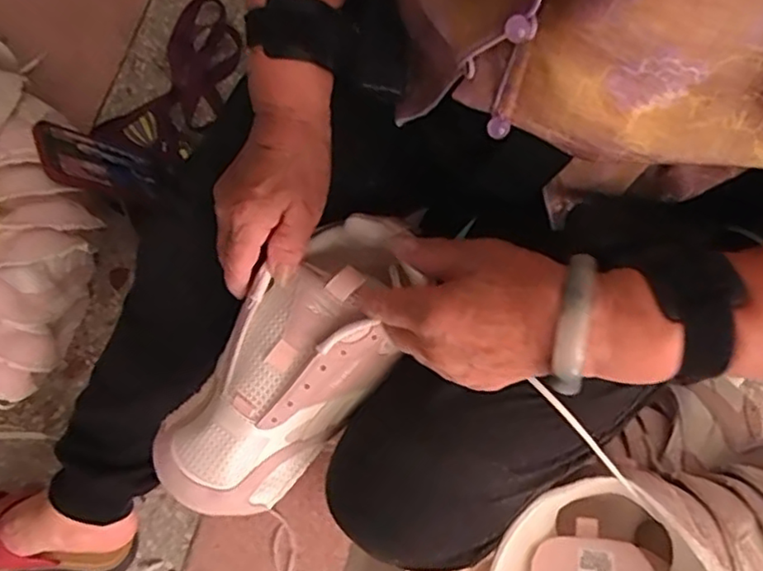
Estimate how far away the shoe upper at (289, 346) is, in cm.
44.1
